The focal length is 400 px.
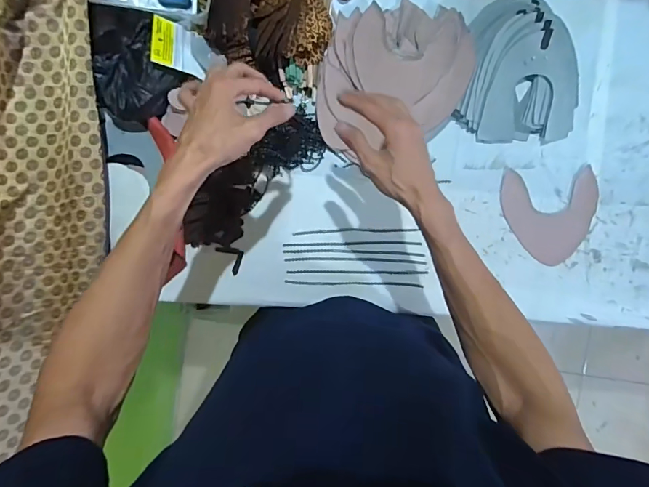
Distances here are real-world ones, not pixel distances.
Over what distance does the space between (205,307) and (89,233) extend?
86.7 cm

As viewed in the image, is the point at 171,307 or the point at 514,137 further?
the point at 171,307

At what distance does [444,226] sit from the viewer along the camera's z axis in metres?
0.435

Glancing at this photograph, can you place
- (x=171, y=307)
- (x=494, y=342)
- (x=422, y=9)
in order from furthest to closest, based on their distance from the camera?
(x=171, y=307)
(x=422, y=9)
(x=494, y=342)

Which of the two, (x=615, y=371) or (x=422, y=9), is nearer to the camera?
(x=422, y=9)

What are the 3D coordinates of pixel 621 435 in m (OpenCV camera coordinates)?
(1.097, 0.708, 1.427)

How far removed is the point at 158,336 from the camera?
135.6 centimetres

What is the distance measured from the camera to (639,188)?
0.670 m

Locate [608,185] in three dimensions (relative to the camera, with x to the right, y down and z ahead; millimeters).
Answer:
(497, -101, 675)

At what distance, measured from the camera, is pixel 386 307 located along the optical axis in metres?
0.667

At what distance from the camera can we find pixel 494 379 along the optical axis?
391 millimetres

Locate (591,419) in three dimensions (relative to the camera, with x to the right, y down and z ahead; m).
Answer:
(1.003, 0.657, 1.452)

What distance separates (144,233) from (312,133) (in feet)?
1.208

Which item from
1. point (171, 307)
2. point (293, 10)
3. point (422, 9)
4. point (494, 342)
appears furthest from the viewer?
point (171, 307)

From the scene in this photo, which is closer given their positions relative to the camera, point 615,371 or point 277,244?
point 277,244

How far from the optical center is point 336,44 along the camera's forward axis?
65.9 centimetres

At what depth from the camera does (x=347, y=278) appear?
67.8 cm

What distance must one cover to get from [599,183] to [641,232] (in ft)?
0.372

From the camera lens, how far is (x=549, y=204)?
0.676 m

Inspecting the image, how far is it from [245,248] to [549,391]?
493 millimetres

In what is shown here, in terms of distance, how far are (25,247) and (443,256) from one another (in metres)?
0.622

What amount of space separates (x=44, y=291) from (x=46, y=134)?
0.794 ft

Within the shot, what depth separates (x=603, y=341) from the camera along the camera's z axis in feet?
4.846
